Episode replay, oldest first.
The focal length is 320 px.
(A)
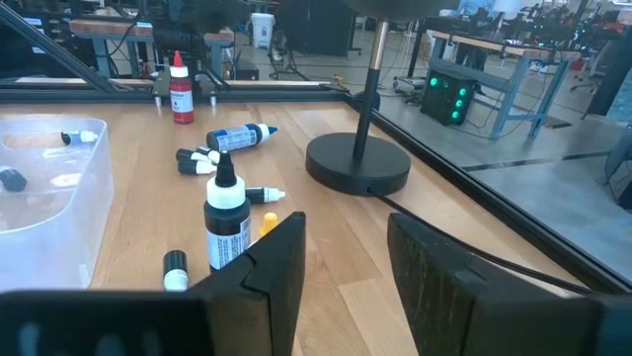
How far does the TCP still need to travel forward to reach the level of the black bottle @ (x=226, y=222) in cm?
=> 10.9 centimetres
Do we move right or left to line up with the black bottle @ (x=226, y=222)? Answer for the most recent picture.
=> left
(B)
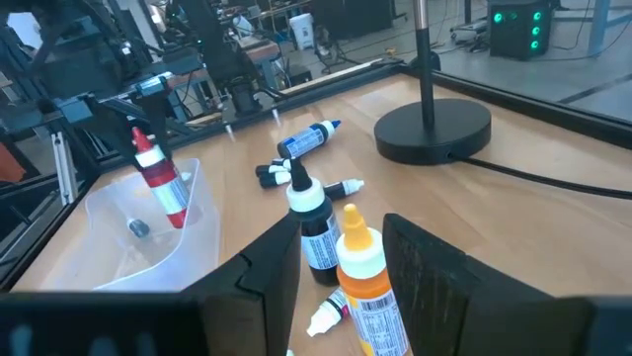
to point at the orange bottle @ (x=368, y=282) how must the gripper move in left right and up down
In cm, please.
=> 1.8 centimetres to the right / 5.7 centimetres down
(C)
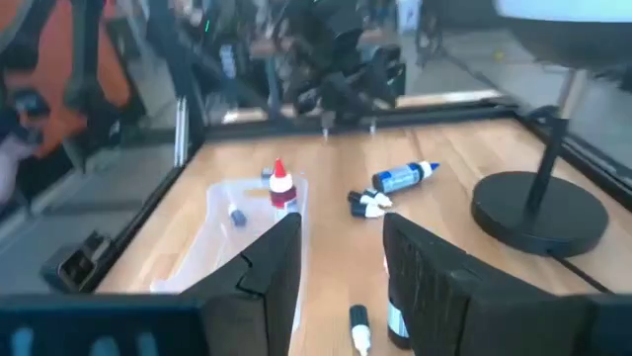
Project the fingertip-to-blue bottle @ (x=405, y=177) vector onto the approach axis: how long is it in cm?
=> 38.3 centimetres
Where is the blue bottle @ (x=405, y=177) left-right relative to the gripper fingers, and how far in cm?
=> 13.3 centimetres to the right
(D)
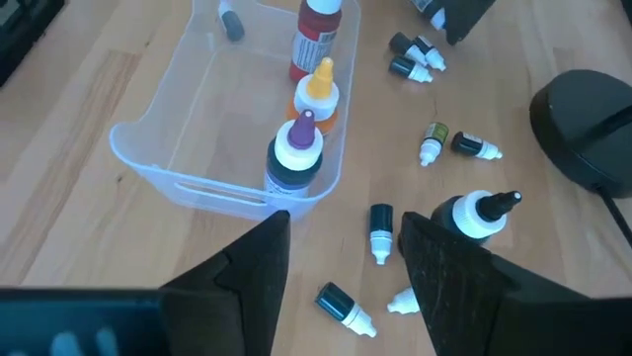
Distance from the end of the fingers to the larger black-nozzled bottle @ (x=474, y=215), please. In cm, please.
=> 11.6 centimetres
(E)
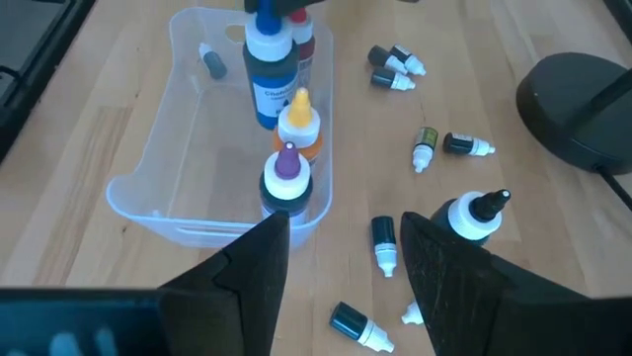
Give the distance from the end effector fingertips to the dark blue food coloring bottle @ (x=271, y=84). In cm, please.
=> 14.1 centimetres
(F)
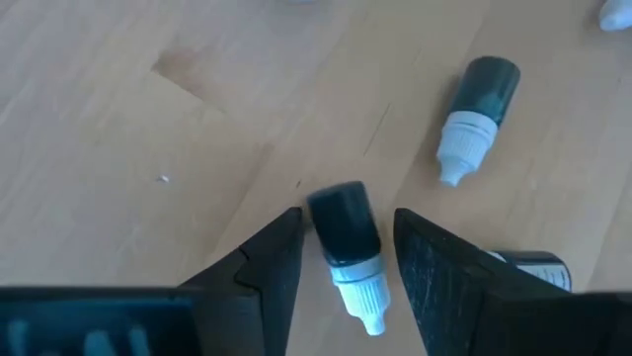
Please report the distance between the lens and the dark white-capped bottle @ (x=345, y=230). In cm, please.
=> 9.2 centimetres
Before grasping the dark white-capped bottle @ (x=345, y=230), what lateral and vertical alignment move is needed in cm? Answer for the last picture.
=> 0.2 centimetres to the left / 1.0 centimetres up
